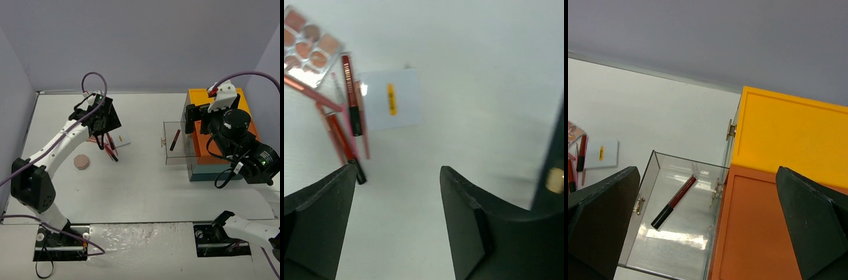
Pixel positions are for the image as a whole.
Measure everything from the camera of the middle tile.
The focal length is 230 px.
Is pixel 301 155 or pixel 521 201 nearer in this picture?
pixel 301 155

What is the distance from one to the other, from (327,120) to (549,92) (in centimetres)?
36.2

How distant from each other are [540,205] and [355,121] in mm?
353

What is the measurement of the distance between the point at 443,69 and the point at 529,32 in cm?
16.0

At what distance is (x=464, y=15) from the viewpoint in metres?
0.325

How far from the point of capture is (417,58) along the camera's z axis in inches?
12.19

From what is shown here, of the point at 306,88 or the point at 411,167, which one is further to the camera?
the point at 411,167

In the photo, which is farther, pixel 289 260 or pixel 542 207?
pixel 542 207

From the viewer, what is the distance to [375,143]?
0.309m

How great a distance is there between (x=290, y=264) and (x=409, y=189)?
0.277 meters

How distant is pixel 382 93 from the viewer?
29.1 cm

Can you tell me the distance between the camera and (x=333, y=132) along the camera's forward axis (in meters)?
0.283

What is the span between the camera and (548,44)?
15.24 inches

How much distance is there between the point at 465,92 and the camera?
345 millimetres

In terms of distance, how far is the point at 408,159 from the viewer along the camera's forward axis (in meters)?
0.331

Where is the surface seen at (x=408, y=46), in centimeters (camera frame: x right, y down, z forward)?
(-2.1, -12.4, 30.2)

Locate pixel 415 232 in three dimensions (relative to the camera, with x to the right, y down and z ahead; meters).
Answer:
(-0.014, 0.147, 0.356)

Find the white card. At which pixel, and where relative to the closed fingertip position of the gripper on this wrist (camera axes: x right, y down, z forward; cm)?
[391, 100], offset (-2.6, -7.1, 14.8)
